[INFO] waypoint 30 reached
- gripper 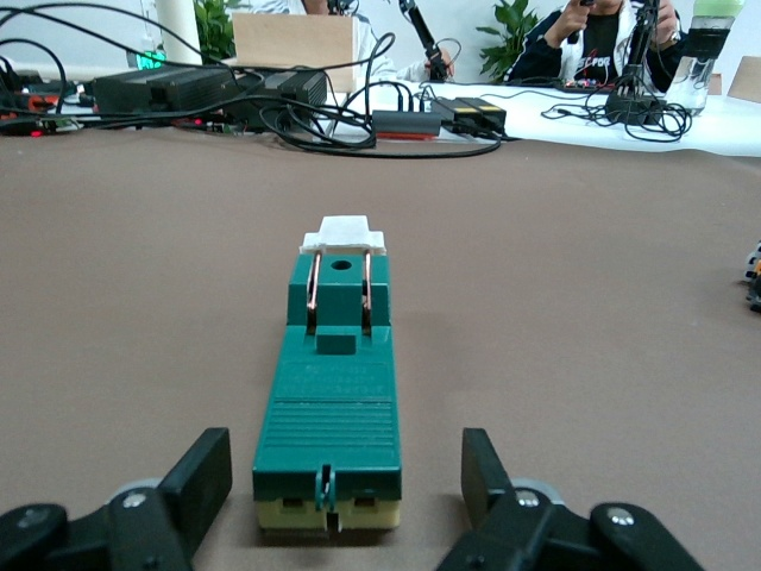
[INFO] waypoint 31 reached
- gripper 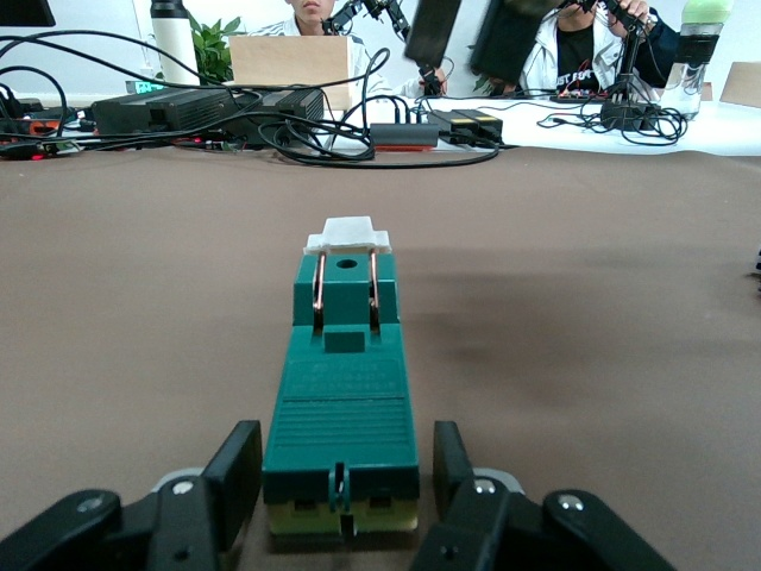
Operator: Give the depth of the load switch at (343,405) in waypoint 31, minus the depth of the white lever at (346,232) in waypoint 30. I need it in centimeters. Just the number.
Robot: -7.5
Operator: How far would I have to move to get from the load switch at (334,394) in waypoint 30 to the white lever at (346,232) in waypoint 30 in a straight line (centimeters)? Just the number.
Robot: 8.9
